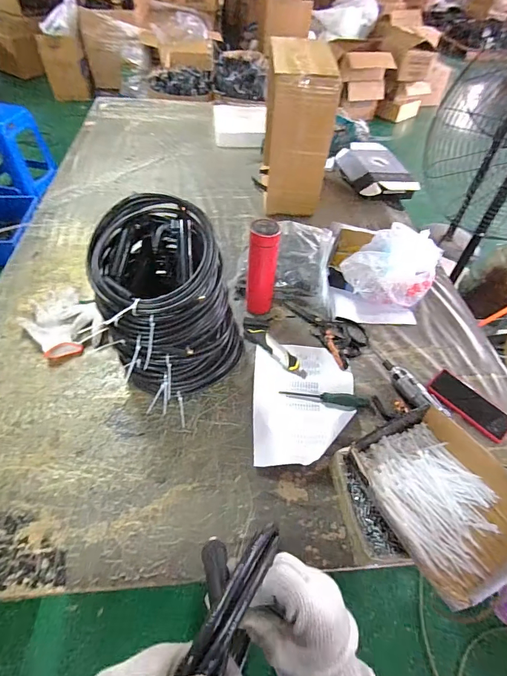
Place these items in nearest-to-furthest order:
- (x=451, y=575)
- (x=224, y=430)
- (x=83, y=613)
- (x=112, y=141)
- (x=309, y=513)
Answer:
(x=451, y=575) < (x=309, y=513) < (x=224, y=430) < (x=83, y=613) < (x=112, y=141)

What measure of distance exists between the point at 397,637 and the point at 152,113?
2218 millimetres

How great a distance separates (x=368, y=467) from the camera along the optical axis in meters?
0.60

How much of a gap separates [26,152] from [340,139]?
79.81 inches

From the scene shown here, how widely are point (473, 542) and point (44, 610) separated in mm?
1232

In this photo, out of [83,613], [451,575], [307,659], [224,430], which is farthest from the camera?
[83,613]

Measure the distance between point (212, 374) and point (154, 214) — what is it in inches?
13.21

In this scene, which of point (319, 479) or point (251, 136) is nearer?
point (319, 479)

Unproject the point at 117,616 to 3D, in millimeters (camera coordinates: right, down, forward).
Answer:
(-422, 866, 1133)

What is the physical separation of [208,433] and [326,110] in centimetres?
84.7

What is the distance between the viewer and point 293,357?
2.633ft

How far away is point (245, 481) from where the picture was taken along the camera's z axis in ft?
2.12

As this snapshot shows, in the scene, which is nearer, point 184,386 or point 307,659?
point 307,659

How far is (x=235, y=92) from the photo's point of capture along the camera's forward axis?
2.25m

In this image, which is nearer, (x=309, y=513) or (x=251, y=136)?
(x=309, y=513)

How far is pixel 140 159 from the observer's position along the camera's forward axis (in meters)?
1.38

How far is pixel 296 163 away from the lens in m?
1.03

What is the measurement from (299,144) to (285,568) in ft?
3.28

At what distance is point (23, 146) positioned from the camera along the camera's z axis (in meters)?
2.30

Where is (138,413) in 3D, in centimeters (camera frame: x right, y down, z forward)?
(-22.7, 15.0, 72.2)

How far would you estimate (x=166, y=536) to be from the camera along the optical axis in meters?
0.59

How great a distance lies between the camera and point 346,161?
136.2cm

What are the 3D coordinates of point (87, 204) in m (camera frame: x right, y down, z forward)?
(-0.542, -0.437, 1.190)
